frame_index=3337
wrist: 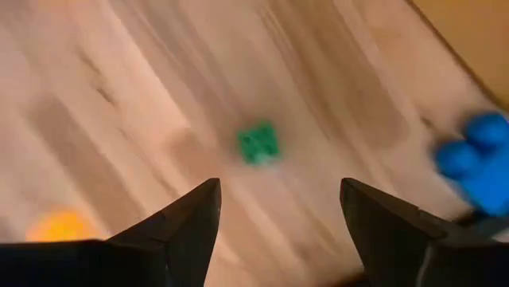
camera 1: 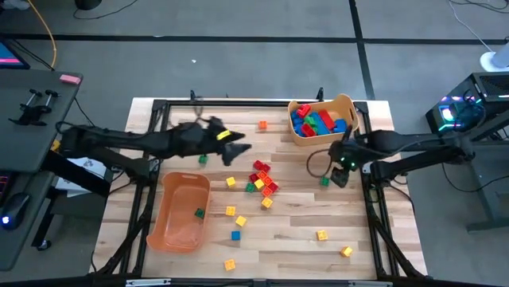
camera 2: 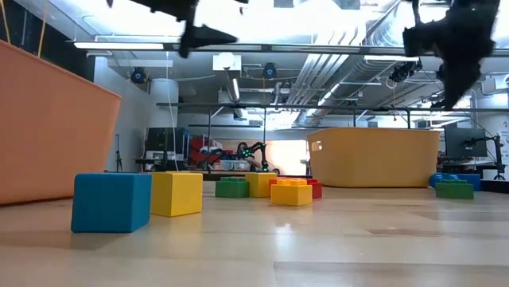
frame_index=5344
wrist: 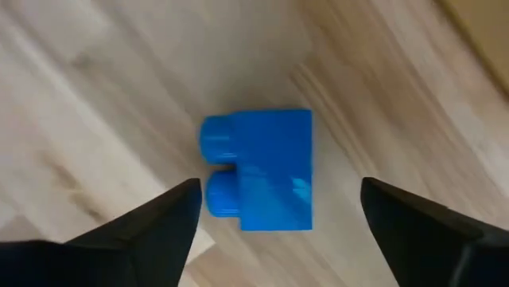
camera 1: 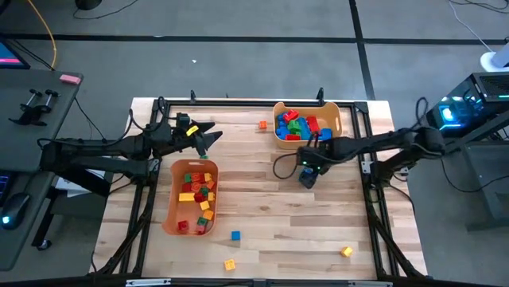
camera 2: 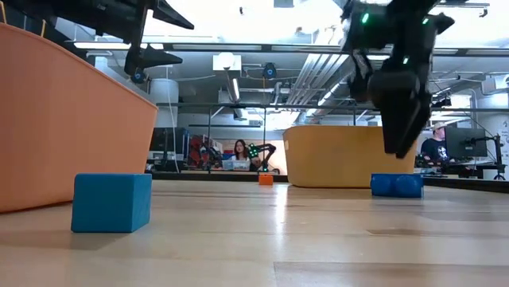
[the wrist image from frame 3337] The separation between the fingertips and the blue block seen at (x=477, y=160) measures eighteen centimetres.
